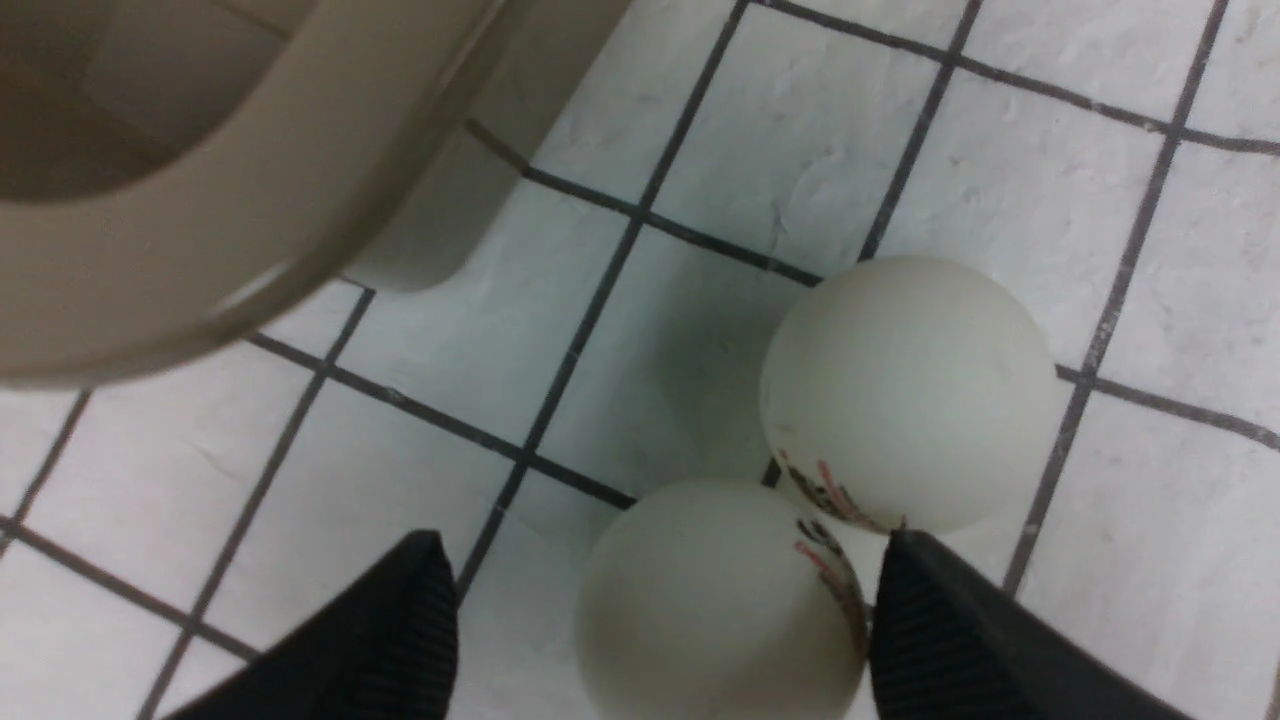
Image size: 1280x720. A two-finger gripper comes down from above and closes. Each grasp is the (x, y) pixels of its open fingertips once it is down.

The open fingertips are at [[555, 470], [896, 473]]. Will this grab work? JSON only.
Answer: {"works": false, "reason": "finger_hits_object"}

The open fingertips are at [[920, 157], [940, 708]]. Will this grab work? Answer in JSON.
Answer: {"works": true}

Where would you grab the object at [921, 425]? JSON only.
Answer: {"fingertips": [[729, 299], [1063, 529]]}

